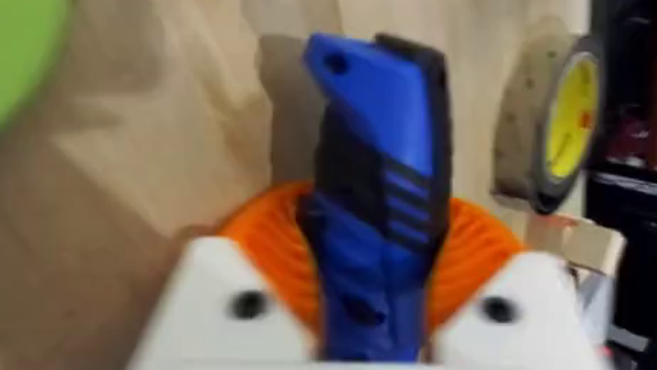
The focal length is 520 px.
the blue screwdriver seen at (374, 167) depth from viewpoint (inches)	6.4
distance camera to the spot at pixel (54, 365) (inches)	5.9
line length the spot at pixel (107, 288) to the blue screwdriver seen at (374, 167) (inches)	3.4
dist the spot at pixel (54, 365) to the spot at pixel (588, 238) (inches)	13.0
the spot at pixel (588, 238) depth estimate (inches)	14.0
